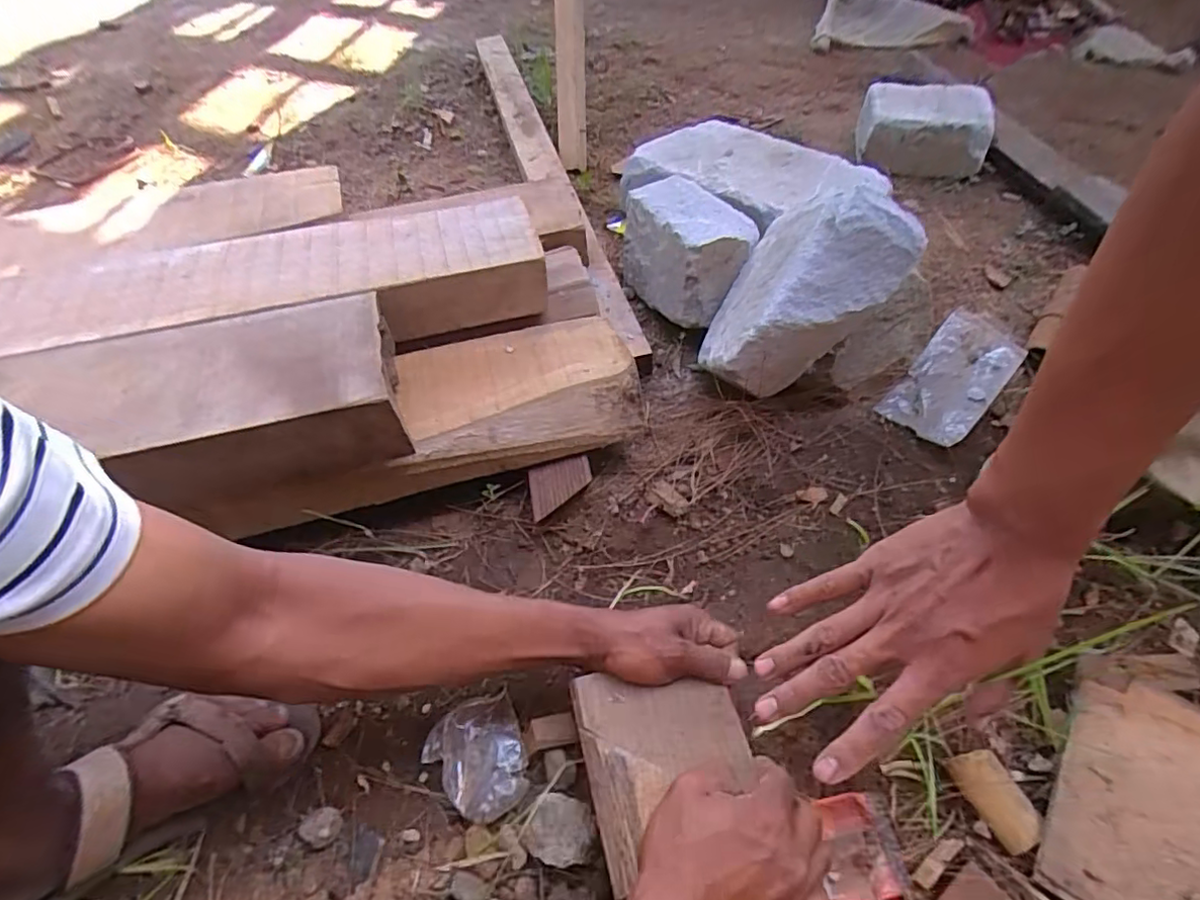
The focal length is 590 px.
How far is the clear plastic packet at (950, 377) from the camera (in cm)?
70.7
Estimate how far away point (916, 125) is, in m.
0.930
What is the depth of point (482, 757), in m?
0.487
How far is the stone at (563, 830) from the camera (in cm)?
46.2
